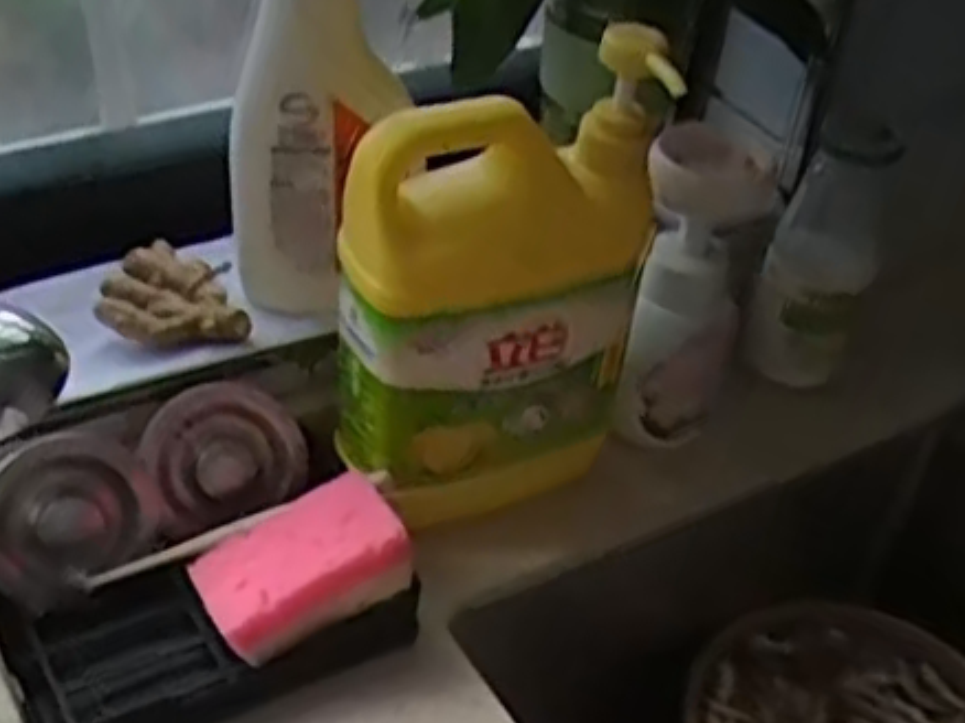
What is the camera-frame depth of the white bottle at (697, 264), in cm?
68.4
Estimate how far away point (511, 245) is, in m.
0.56
